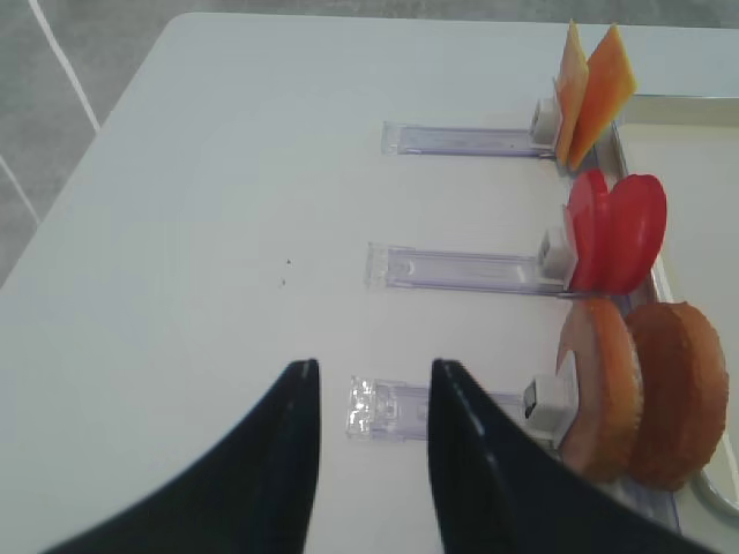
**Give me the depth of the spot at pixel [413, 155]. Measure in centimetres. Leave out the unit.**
51.1

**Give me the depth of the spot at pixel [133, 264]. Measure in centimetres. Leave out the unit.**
44.1

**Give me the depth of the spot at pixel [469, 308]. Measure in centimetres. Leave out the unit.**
40.6

